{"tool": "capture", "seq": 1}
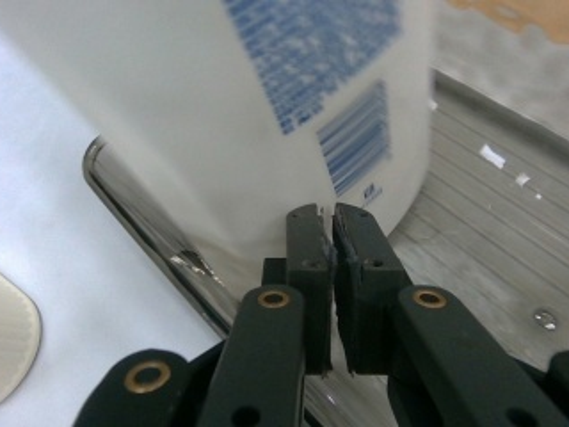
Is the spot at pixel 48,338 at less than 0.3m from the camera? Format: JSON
{"answer": true}
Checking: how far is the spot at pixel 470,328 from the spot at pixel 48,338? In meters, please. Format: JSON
{"answer_m": 0.181}
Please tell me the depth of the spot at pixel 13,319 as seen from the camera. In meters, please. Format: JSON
{"answer_m": 0.165}
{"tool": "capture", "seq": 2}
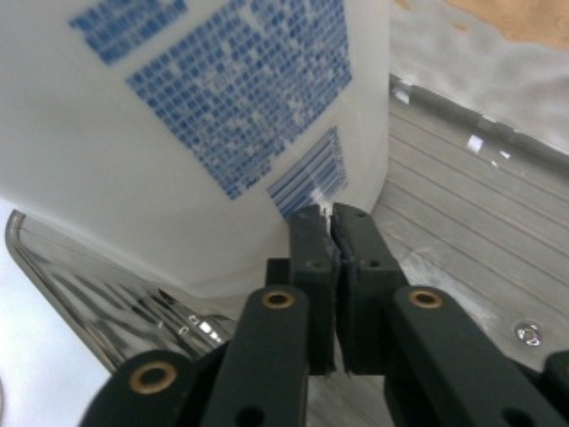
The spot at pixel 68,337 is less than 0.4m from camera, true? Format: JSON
{"answer": true}
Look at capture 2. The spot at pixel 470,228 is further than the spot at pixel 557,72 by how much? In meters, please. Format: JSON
{"answer_m": 0.022}
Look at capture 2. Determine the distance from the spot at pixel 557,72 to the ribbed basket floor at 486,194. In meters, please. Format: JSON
{"answer_m": 0.050}
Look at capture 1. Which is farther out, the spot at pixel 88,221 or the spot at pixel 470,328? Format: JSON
{"answer": "spot at pixel 88,221"}
